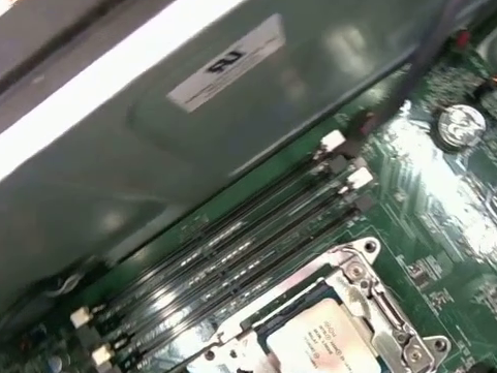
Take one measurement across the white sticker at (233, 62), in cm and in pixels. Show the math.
True size ≈ 3.0 cm
Edges: (177, 104), (281, 27)
Size in pixels = sqrt((281 - 177)^2 + (104 - 27)^2) = 129 px
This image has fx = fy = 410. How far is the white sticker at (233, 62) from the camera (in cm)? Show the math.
Distance from the camera = focal length * true size / size in pixels = 410 * 3.0 / 129 = 9.5 cm
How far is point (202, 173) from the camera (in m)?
0.166
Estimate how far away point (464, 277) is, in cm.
19.0
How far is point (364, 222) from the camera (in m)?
0.197
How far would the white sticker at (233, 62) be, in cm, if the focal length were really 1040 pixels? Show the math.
Distance from the camera = focal length * true size / size in pixels = 1040 * 3.0 / 129 = 24.2 cm
